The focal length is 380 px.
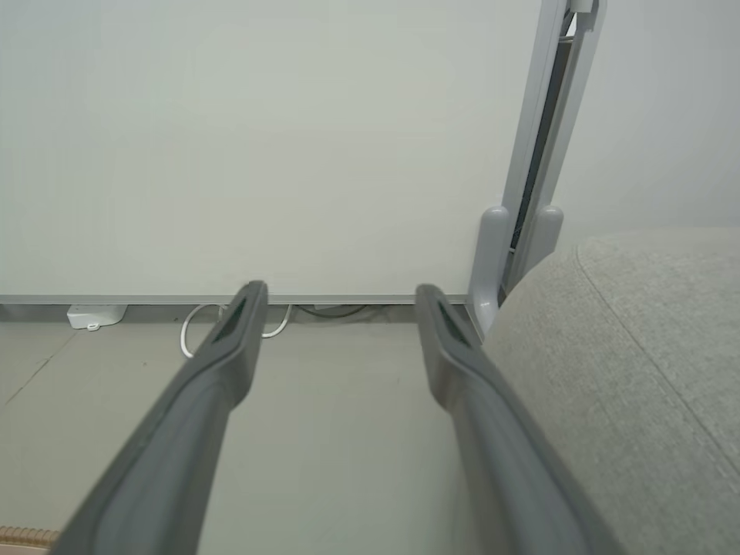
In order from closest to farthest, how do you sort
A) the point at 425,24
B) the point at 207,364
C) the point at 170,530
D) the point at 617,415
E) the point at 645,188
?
the point at 170,530, the point at 207,364, the point at 617,415, the point at 425,24, the point at 645,188

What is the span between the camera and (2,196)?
20.86 inches

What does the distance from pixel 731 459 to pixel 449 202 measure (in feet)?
1.51

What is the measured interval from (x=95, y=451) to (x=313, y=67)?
1.913 ft

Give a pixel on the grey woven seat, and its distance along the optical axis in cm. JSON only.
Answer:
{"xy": [687, 363], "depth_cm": 18.0}

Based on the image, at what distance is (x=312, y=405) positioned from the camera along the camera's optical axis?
1.828 ft

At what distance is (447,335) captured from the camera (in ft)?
0.29

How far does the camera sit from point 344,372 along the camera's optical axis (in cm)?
61.3

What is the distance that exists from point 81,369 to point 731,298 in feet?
2.61

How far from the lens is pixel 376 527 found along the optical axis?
42.4 cm

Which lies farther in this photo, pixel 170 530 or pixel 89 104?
pixel 89 104

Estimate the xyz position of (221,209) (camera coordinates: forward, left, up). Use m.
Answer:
(0.556, 0.226, 0.103)

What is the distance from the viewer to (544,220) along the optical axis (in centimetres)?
58.0

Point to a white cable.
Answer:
(183, 338)

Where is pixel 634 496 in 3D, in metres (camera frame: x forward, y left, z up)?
(0.163, -0.113, -0.094)

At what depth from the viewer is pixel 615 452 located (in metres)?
0.18

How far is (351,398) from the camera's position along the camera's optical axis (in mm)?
572

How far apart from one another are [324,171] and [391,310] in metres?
0.32

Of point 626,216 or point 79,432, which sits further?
point 626,216
